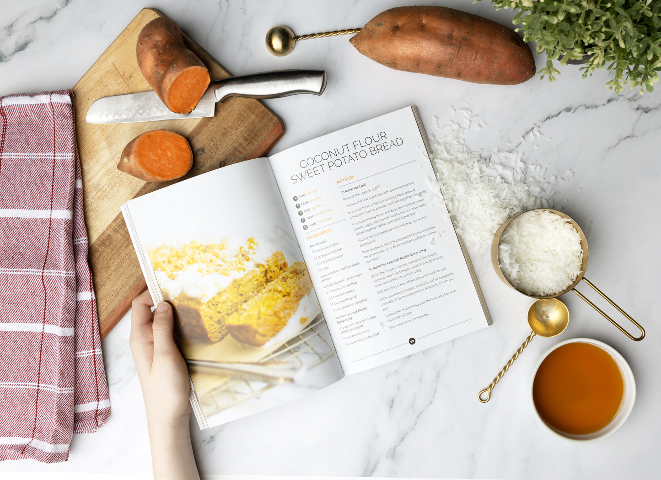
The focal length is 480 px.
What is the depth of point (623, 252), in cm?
48.9
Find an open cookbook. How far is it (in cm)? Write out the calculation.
Position in the image: (307, 266)
Edge pixels: (153, 300), (449, 221)
Span in pixels = sqrt((449 - 153)^2 + (300 - 221)^2) = 306 px
Physical span: about 31.2 cm
Depth = focal length * physical span / span in pixels = 480 * 31.2 / 306 = 48.9 cm
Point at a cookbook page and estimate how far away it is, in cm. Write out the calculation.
Position in the image: (233, 291)
Edge pixels: (191, 178), (277, 404)
Span in pixels = sqrt((277 - 191)^2 + (404 - 178)^2) = 242 px
Physical span: about 23.7 cm
Depth = focal length * physical span / span in pixels = 480 * 23.7 / 242 = 47.0 cm
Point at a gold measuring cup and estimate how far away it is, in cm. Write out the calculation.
Position in the image: (576, 281)
Edge pixels: (499, 227), (644, 331)
Span in pixels = sqrt((644 - 499)^2 + (331 - 227)^2) = 178 px
Physical span: about 16.9 cm
Depth = focal length * physical span / span in pixels = 480 * 16.9 / 178 = 45.6 cm
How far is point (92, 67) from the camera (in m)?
0.50
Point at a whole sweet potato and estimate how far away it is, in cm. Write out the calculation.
Position in the image: (446, 45)
Edge pixels: (356, 34), (533, 60)
Span in pixels = sqrt((533 - 356)^2 + (60 - 34)^2) = 179 px
Physical span: about 17.1 cm
Depth = focal length * physical span / span in pixels = 480 * 17.1 / 179 = 45.9 cm
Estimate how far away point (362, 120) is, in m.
0.50
